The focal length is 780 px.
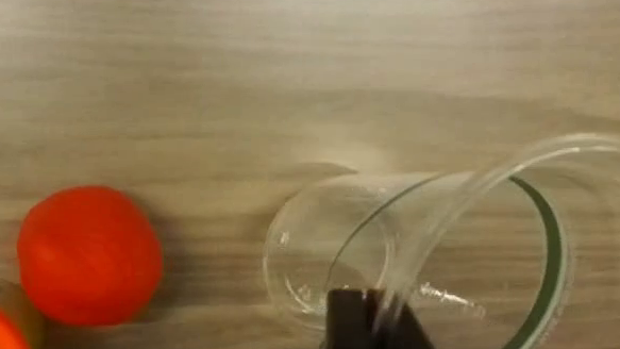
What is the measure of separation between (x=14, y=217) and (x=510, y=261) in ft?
0.57

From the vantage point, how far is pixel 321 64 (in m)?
0.27

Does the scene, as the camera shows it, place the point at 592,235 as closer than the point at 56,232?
No

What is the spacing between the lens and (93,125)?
259 millimetres

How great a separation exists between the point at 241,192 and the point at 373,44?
66mm

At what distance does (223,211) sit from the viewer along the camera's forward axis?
26.7cm

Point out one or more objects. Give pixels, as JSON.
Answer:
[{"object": "clear plastic cup", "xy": [600, 273]}]

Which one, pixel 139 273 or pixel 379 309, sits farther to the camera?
pixel 139 273

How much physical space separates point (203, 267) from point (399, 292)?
0.12 meters

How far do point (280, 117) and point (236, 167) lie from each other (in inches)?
0.88

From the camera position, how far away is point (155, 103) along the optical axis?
0.857 feet

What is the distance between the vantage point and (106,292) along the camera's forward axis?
0.729ft

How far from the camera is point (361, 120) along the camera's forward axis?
0.27 metres

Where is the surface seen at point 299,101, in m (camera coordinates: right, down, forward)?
(-0.004, -0.024, 0.268)

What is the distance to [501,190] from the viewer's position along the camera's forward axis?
27.9 centimetres

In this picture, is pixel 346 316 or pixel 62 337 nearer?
pixel 346 316

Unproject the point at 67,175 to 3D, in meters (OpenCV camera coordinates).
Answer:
(-0.083, 0.000, 0.259)

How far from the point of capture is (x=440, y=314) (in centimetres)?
28.1
